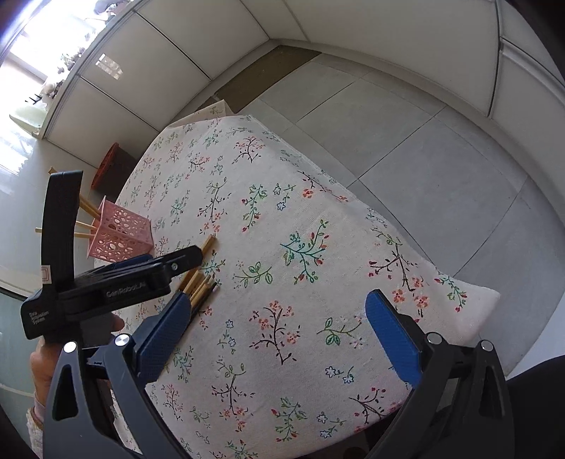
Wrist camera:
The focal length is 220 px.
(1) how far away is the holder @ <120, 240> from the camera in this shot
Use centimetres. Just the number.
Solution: 27.0
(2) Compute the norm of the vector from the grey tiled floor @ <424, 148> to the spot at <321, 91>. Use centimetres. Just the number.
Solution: 41.1
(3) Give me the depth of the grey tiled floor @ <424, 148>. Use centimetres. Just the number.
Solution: 40.4
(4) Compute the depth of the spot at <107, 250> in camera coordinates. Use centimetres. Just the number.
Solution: 26.5
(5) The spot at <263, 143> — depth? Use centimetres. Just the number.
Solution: 26.8
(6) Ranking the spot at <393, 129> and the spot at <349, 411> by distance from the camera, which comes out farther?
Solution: spot at <393, 129>
